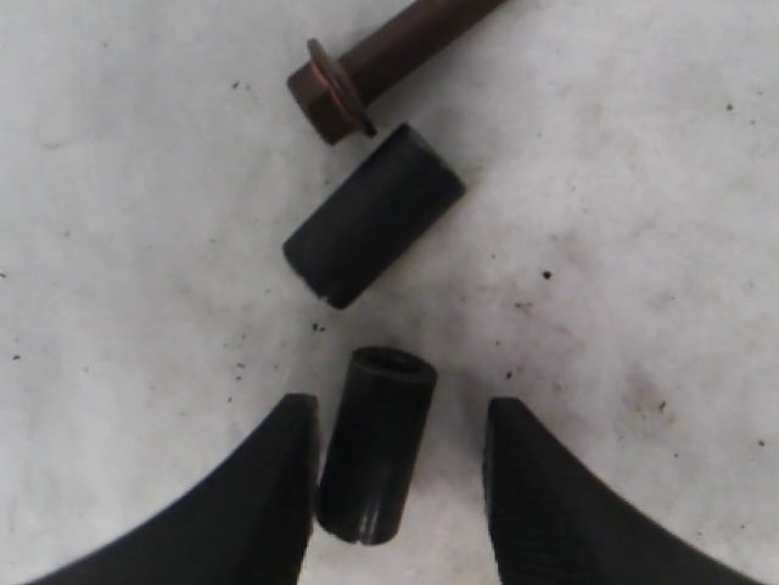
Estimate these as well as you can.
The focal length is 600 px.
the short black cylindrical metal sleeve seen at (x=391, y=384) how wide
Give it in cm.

1.7 centimetres.

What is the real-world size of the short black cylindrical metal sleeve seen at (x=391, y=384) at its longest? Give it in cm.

3.8 centimetres.

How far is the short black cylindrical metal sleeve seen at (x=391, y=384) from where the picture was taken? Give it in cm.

11.3 centimetres.

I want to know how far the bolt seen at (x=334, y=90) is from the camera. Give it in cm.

10.7 centimetres.

